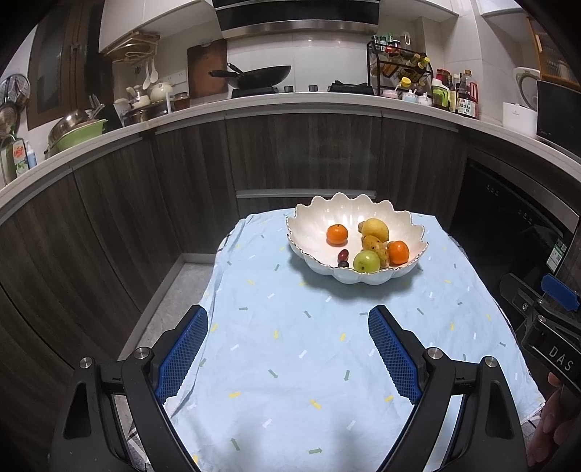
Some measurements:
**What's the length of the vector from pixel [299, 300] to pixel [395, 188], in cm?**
71 cm

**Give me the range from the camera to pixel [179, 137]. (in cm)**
77 cm

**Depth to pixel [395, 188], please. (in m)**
0.82 m

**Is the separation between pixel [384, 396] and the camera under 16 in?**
Yep

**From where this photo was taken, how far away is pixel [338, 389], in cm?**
23 cm

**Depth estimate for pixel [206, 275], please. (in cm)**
112 cm

